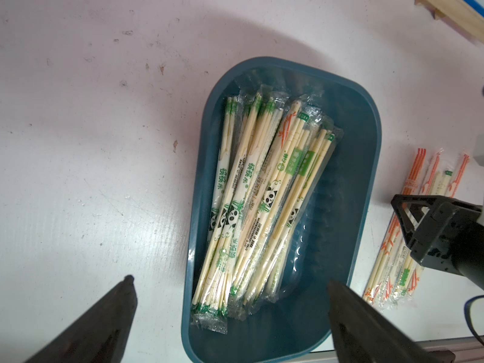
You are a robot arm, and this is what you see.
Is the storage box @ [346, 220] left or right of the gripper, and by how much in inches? right: 4.9
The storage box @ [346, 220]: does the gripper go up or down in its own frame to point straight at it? down
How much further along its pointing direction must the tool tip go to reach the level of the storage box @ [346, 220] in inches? 4.3
